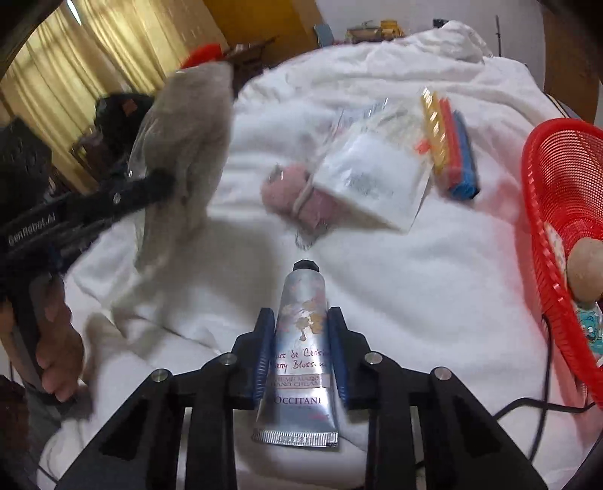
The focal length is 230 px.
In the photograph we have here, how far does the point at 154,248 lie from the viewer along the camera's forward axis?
14.6cm

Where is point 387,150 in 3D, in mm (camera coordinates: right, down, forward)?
(66, -79, 155)

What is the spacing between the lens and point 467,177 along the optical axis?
142mm

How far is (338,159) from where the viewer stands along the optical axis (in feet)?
0.53

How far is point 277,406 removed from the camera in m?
0.08

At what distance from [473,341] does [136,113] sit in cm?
142.3

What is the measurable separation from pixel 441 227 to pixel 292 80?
0.64m

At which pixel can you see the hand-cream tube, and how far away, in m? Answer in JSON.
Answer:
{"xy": [302, 339], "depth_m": 0.100}

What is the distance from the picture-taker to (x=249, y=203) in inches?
8.81

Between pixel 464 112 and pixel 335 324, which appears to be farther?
pixel 464 112

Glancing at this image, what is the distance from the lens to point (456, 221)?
142 mm

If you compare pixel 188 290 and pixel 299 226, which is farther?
pixel 299 226

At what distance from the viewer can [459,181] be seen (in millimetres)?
145

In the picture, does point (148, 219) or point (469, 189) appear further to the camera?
point (469, 189)

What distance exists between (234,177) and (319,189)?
0.376 ft

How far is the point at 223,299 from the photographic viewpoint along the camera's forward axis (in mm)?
167

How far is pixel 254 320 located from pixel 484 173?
9.67 inches

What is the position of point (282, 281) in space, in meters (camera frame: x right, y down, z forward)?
(-0.014, 0.021, 0.179)
